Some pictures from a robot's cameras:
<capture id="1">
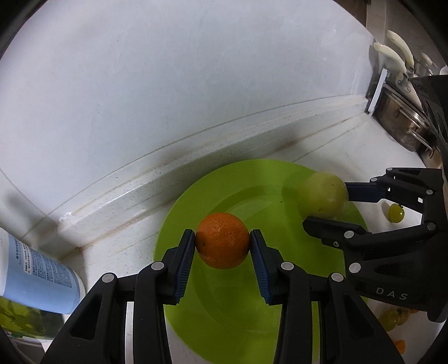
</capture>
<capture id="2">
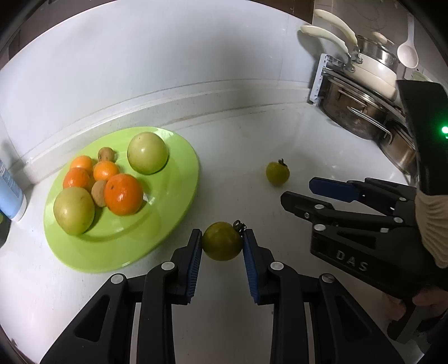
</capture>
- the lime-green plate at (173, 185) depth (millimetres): 173
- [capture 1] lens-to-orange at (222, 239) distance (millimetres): 104
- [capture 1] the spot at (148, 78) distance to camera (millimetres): 99
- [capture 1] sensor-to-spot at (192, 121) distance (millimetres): 151
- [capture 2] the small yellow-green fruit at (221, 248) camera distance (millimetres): 106
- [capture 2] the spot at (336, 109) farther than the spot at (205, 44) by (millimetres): 118
